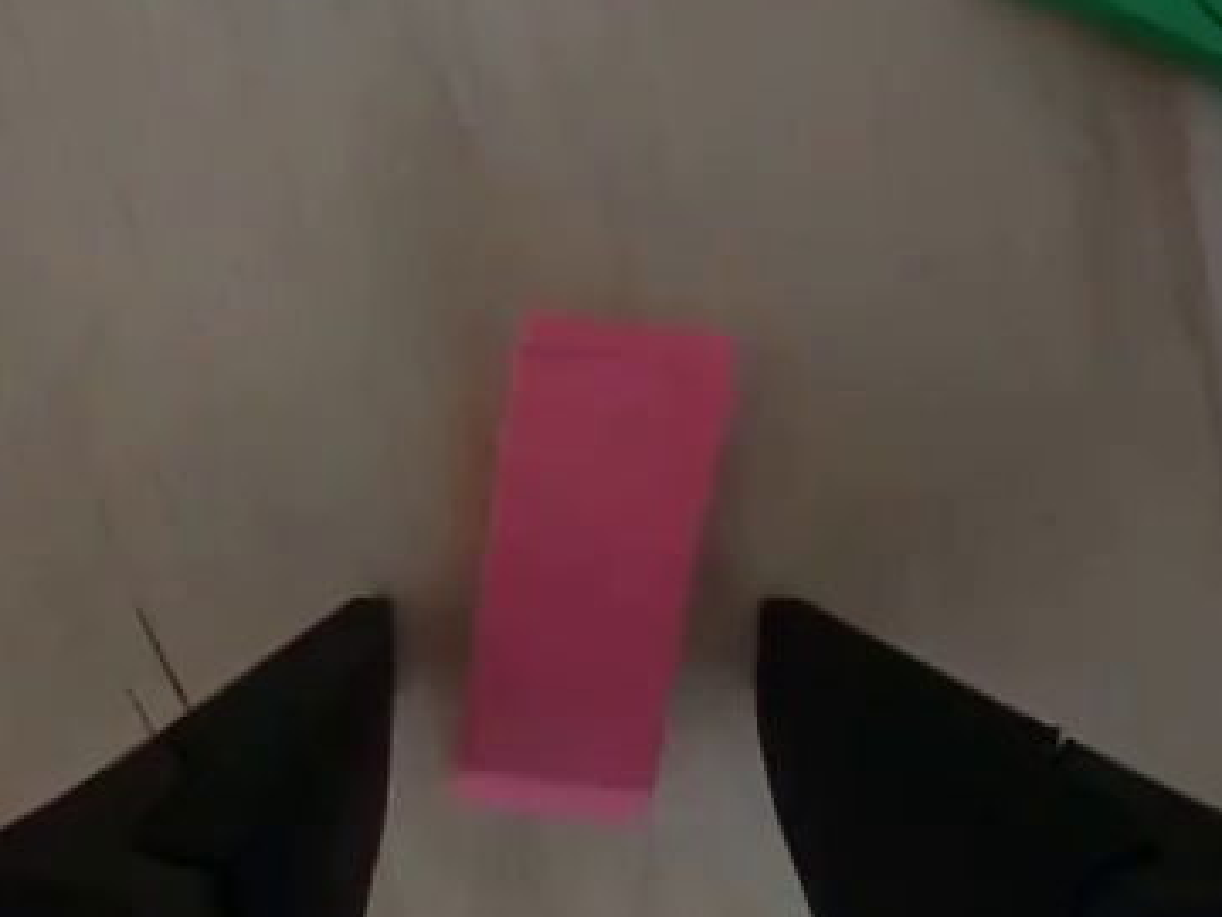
Input: I need the length of the pink eraser at x=588, y=565.
A. 8.5 cm
B. 2.7 cm
C. 15.1 cm
D. 4.8 cm
Output: D
Input: Measure the width of the pink eraser at x=588, y=565 from the image.
Output: 2.0 cm
